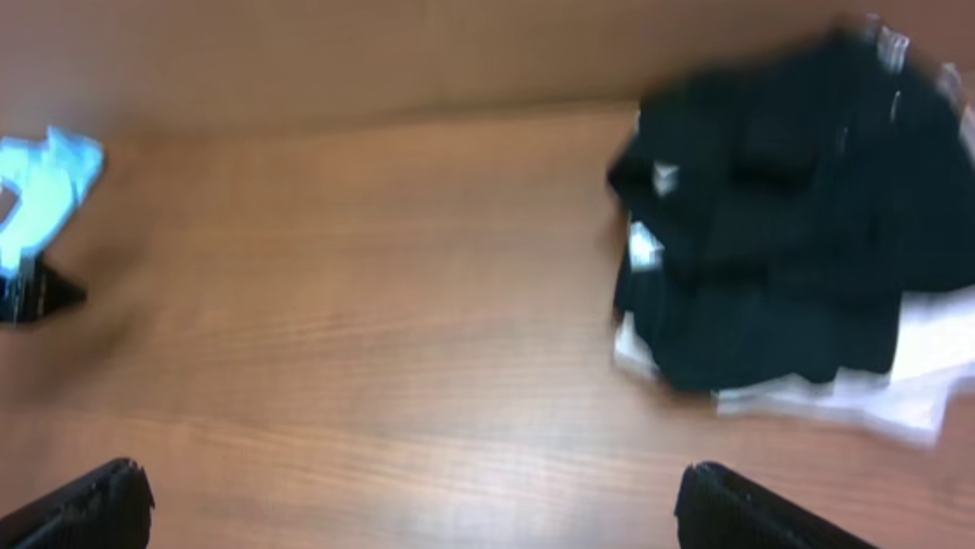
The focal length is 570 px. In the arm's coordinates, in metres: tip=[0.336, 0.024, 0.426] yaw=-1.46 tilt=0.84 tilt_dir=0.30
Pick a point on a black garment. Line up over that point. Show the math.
Black garment: at (810, 218)
Where the gripper would land: (517, 513)
Offset right in the picture ~ 0.218 m
Offset up in the picture ~ 0.191 m
Picture right, in the arm's axes = (cos(yaw), sin(yaw)) = (cos(-1.46), sin(-1.46)) = (0.111, -0.994)
Picture up, in the arm's axes = (-sin(yaw), cos(yaw)) = (0.994, 0.111)
Move = offset right * picture right + offset up * picture up = 0.218 * (0.111, -0.994) + 0.191 * (0.994, 0.111) = (0.214, -0.195) m
Target = tip + move = (0.336, 0.024) + (0.214, -0.195) = (0.550, -0.171) m
Distance to move = sqrt(0.214**2 + (-0.195)**2) = 0.290 m
Lined up to begin with (within 0.02 m)? 0.290 >= 0.02, so no
